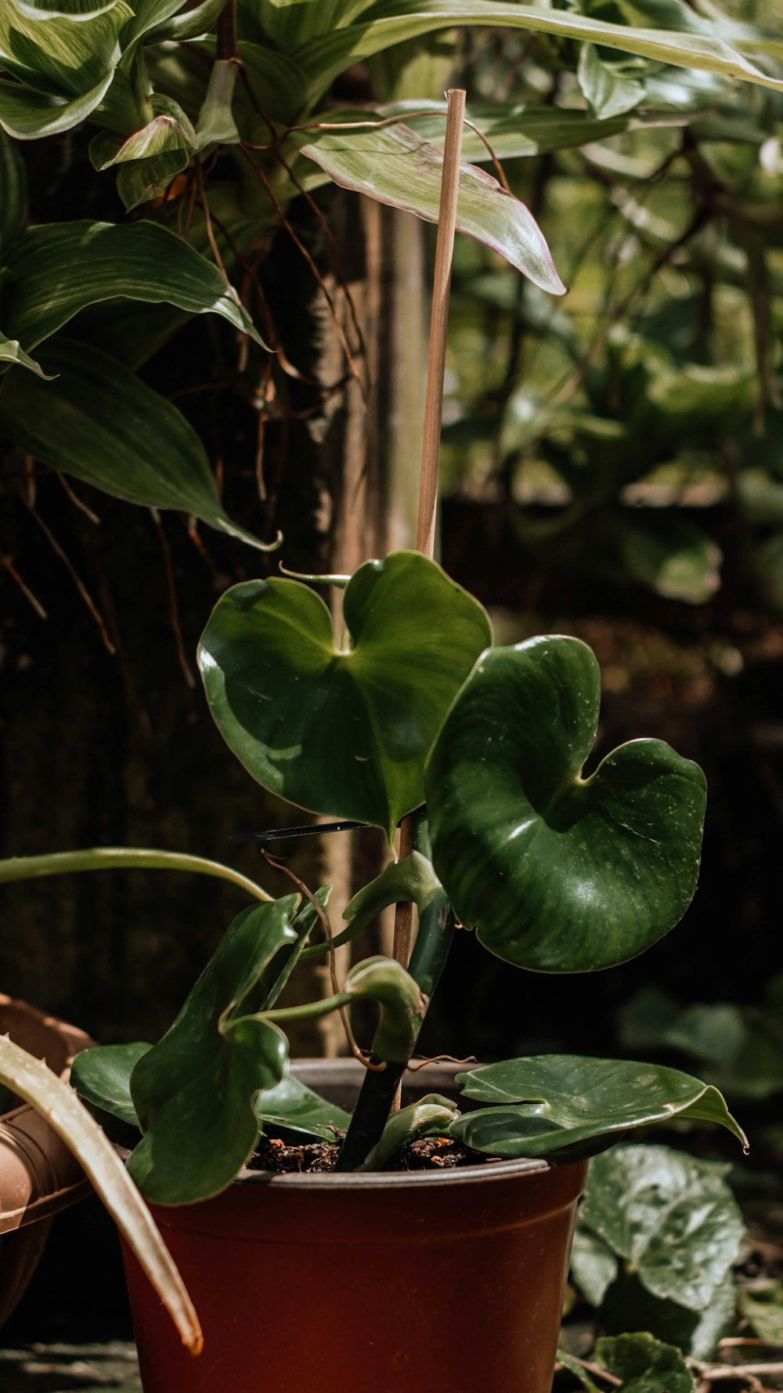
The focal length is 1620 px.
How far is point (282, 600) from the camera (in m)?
0.544
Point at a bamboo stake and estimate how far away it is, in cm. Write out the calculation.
Position in the image: (435, 403)
Opposite edges: (400, 960), (456, 89)
Apparent size = √((456 - 400)² + (960 - 89)²) = 873 px
Real size ≈ 29.7 cm
Distance = focal length × real size / apparent size = 1620 × 29.7 / 873 = 55.1 cm
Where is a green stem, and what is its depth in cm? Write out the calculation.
Position in the image: (391, 1072)
Opposite edges: (350, 1167), (448, 900)
Apparent size = √((448 - 350)² + (1167 - 900)²) = 284 px
Real size ≈ 9.7 cm
Distance = focal length × real size / apparent size = 1620 × 9.7 / 284 = 55.3 cm
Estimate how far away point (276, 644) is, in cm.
54.9
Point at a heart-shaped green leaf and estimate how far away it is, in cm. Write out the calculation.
Position in the image: (555, 818)
Opposite edges: (491, 651), (618, 960)
Apparent size = √((618 - 491)² + (960 - 651)²) = 334 px
Real size ≈ 10.7 cm
Distance = focal length × real size / apparent size = 1620 × 10.7 / 334 = 51.9 cm
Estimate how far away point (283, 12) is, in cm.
61.1
